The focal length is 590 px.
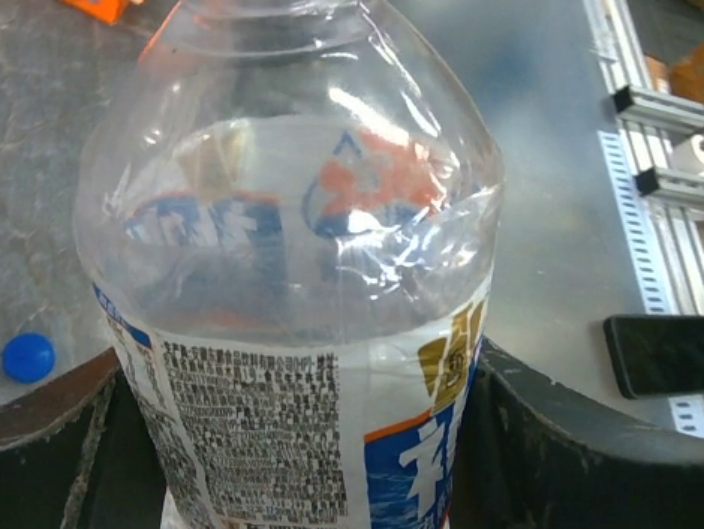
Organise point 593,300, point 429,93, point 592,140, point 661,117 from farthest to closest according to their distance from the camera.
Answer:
point 661,117 → point 592,140 → point 593,300 → point 429,93

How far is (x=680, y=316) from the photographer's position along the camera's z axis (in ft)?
2.07

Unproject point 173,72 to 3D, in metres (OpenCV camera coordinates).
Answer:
(-0.025, -0.027, 0.080)

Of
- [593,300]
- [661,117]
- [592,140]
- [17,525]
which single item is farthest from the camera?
[661,117]

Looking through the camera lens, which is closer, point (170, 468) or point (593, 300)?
point (170, 468)

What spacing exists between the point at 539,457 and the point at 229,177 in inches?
2.21

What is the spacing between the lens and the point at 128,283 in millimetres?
76

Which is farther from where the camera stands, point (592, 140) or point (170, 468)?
point (592, 140)

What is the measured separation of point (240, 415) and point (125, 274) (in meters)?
0.03

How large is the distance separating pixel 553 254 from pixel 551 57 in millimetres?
270

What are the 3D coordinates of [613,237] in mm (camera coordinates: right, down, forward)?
(281, -30, 649)

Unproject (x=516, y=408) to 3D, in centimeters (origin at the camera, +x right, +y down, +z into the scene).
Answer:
(2.5, 2.2, 9.2)

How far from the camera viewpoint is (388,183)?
76mm

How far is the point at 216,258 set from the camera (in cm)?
7.3

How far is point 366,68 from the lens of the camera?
3.07 inches

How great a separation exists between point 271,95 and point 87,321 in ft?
1.17

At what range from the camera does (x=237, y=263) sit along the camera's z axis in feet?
0.24

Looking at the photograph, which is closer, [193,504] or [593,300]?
[193,504]

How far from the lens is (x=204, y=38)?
7.7cm

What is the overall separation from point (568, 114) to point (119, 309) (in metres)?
0.70

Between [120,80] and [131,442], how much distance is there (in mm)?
422

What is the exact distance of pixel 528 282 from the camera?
0.57 metres

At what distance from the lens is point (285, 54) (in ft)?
0.24
